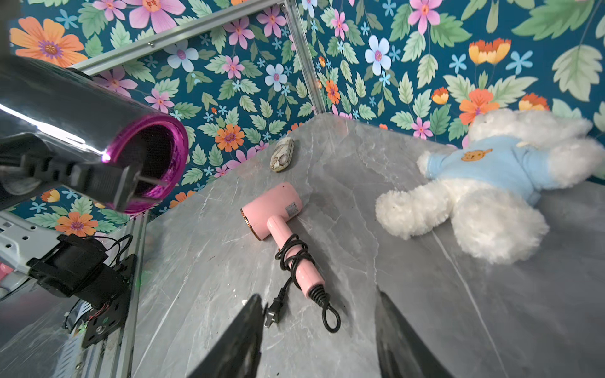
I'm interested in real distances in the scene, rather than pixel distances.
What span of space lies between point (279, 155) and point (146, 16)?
0.501 meters

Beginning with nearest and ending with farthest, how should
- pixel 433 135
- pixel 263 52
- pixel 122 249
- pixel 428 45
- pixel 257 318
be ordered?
1. pixel 257 318
2. pixel 428 45
3. pixel 433 135
4. pixel 122 249
5. pixel 263 52

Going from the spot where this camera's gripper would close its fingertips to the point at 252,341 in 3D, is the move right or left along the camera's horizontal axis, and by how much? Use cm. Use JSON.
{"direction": "left", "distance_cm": 2.4}

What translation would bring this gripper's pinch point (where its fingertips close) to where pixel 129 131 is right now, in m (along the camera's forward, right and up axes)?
(0.043, -0.120, 0.083)

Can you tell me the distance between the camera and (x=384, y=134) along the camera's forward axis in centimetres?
61.8

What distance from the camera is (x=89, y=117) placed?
5.42 inches

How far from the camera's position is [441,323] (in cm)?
25.7

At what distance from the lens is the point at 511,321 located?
0.782 ft

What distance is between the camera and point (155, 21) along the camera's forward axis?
59.0 centimetres

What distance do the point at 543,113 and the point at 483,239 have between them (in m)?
0.257

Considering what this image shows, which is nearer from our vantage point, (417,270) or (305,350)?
(305,350)

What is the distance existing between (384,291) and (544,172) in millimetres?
237

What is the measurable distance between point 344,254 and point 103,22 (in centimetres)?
79.8

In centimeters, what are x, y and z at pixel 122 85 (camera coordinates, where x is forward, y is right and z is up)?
(60.3, -54.2, 26.2)

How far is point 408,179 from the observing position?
1.492ft

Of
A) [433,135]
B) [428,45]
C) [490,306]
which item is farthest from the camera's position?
[433,135]

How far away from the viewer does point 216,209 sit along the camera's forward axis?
613 millimetres

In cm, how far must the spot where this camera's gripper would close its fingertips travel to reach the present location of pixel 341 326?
23.8

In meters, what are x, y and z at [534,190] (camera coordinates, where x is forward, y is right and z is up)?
(0.262, 0.274, -0.008)

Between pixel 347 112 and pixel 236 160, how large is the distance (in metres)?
0.459

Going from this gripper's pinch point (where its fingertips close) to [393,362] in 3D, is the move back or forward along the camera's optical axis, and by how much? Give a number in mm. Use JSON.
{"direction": "back", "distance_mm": 19}

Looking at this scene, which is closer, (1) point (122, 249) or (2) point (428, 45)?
(2) point (428, 45)

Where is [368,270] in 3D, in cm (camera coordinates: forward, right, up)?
(33.5, 8.9, -12.8)

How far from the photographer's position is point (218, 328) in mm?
345

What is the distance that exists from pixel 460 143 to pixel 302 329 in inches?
18.69

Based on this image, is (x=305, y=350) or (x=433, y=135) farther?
(x=433, y=135)

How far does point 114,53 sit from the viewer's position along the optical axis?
1.822 feet
